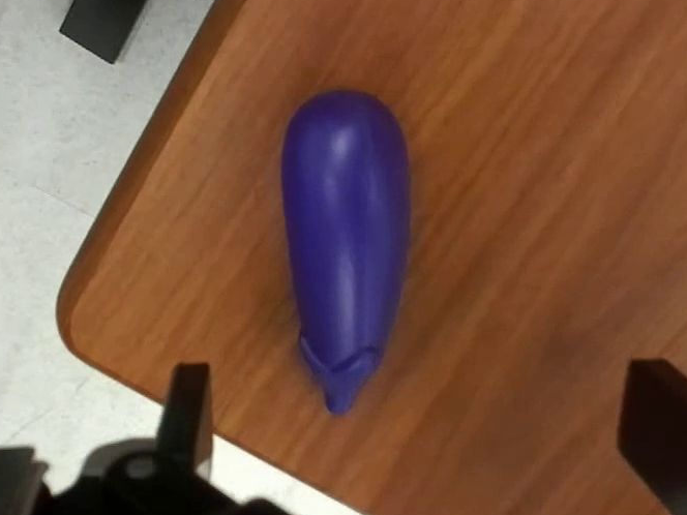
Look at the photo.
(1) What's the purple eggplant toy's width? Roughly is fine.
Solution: 3 centimeters or so.
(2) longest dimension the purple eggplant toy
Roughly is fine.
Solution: My estimate is 9 centimeters.
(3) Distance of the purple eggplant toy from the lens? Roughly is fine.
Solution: Close to 19 centimeters.
